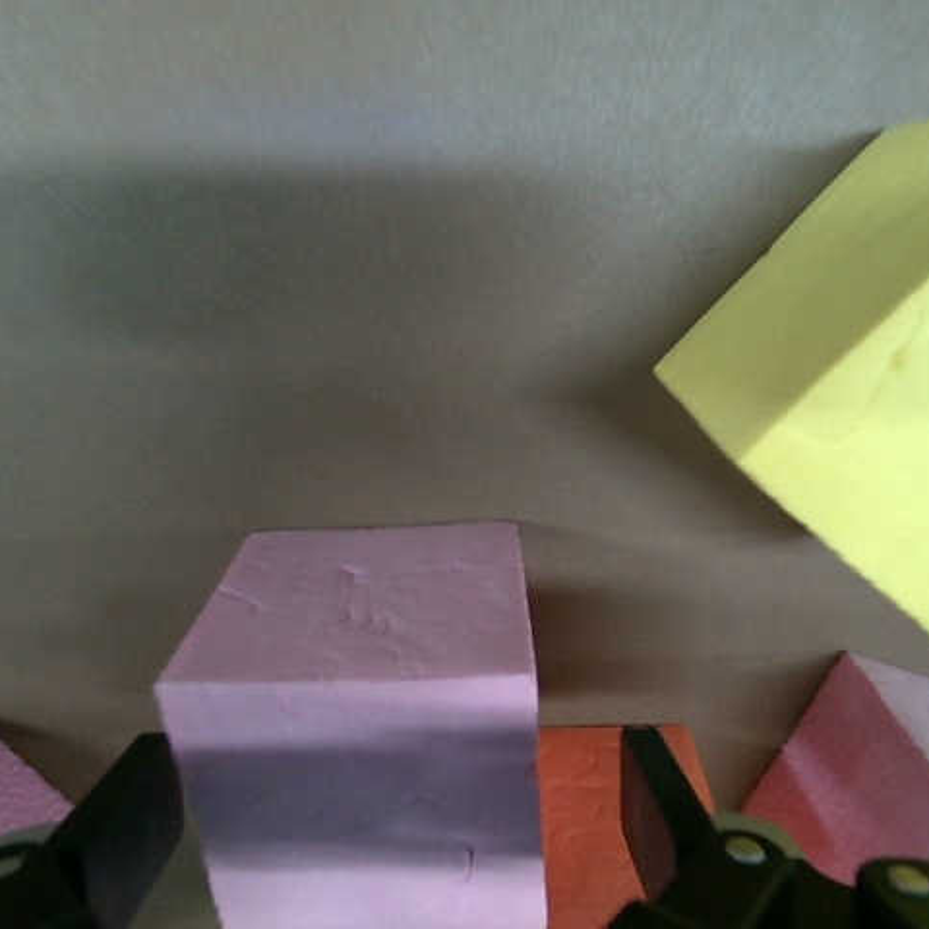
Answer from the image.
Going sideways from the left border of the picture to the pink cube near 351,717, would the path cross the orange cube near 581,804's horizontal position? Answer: no
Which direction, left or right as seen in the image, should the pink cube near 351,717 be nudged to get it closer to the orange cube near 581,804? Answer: right
